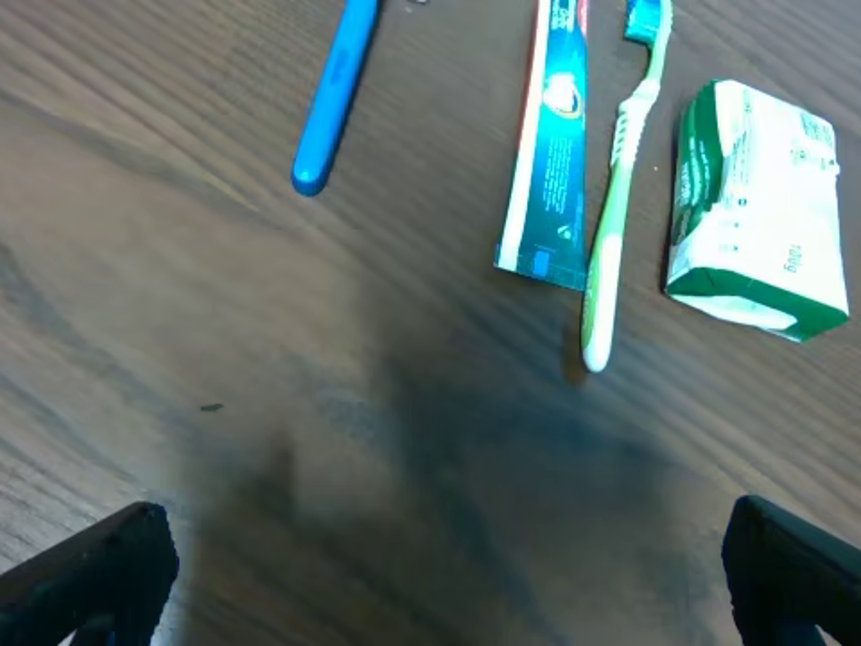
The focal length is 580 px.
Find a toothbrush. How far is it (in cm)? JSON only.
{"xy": [600, 280], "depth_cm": 19.6}
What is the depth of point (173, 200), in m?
0.19
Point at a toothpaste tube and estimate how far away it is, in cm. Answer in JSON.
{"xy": [544, 232], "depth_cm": 20.0}
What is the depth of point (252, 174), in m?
0.20
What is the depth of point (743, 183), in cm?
19.5
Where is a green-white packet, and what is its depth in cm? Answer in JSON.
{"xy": [756, 271], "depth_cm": 18.4}
